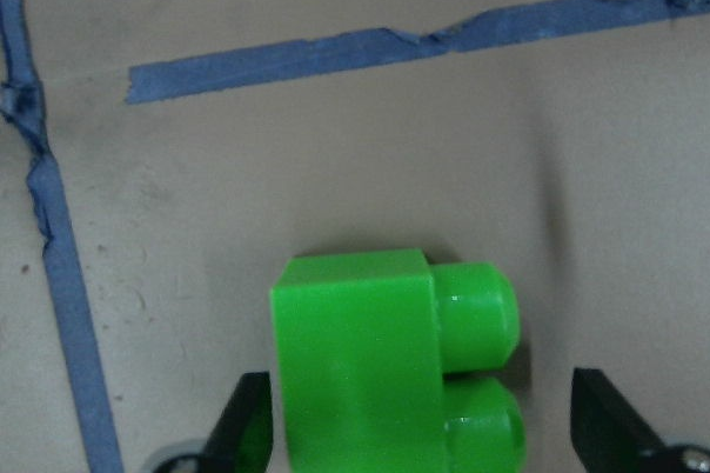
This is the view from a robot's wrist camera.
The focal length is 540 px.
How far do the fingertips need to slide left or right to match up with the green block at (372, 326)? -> 14 mm to the left to line up with the green block at (372, 326).
